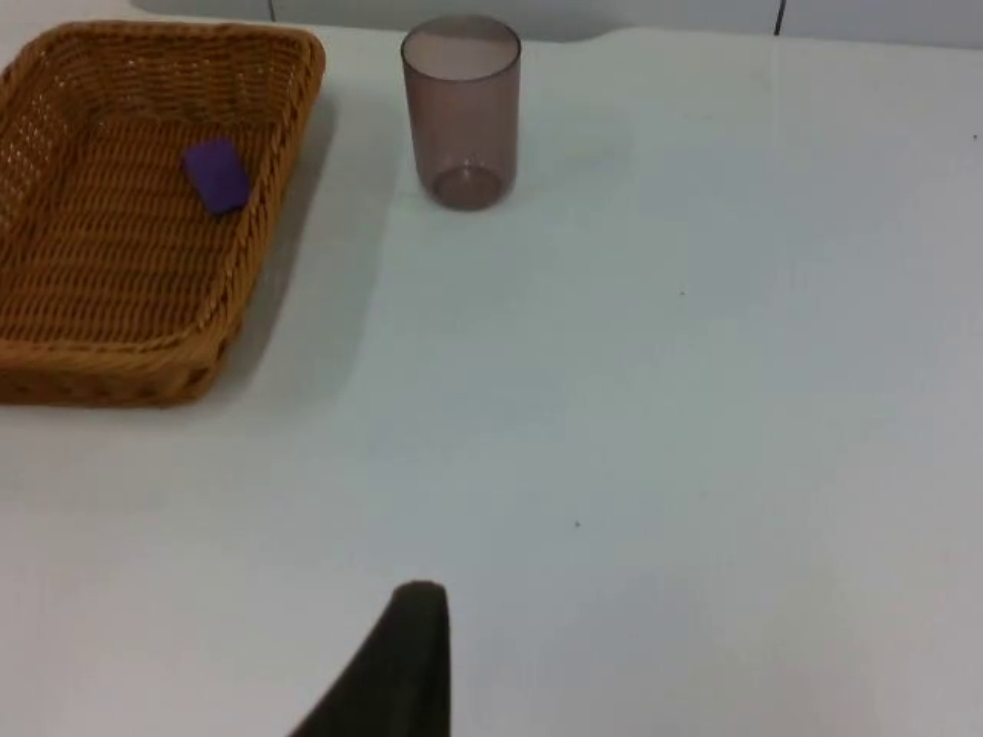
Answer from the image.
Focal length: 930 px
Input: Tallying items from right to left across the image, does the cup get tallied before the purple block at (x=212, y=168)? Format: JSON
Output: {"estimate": "yes"}
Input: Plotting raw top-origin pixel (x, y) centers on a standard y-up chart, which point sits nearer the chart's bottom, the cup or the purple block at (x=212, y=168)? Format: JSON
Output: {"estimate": "the cup"}
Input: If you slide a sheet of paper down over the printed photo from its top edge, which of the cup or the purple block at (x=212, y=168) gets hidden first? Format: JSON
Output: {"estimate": "the cup"}
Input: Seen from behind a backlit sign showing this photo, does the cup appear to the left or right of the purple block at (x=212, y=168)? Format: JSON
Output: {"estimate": "left"}
